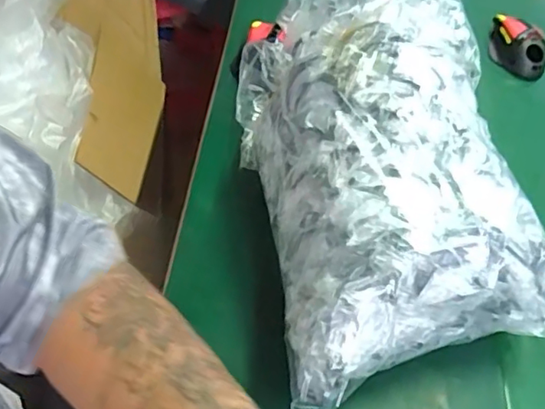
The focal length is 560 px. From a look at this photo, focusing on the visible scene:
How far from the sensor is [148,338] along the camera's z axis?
0.342 m

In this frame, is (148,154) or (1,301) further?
(148,154)

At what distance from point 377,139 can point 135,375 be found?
0.244 m

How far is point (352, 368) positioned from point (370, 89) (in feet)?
0.715

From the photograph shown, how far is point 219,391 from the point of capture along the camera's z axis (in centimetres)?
32.2

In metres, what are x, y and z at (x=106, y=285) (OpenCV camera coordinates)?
(-0.104, 0.051, 0.359)

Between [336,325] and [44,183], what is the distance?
0.219 m

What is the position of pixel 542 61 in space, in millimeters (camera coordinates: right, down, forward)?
(350, -185, 719)

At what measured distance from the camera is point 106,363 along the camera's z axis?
339 mm

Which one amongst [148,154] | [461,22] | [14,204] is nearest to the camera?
[14,204]

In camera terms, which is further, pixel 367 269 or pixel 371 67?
pixel 371 67

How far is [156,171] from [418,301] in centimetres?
80.0

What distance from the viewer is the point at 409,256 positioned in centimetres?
39.3

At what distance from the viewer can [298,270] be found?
1.447 feet

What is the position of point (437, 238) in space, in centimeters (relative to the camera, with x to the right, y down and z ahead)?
(12.0, 2.5, 40.6)

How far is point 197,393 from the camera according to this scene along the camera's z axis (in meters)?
0.317

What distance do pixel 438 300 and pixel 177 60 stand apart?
1572 millimetres

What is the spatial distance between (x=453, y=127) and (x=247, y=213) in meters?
0.220

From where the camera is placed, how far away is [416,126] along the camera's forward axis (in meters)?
0.441

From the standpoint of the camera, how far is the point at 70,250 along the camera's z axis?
36.1 cm

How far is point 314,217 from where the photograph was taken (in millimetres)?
431

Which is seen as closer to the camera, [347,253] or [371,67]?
[347,253]

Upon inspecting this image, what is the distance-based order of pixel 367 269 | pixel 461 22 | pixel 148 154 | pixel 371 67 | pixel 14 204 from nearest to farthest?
pixel 14 204 < pixel 367 269 < pixel 371 67 < pixel 461 22 < pixel 148 154
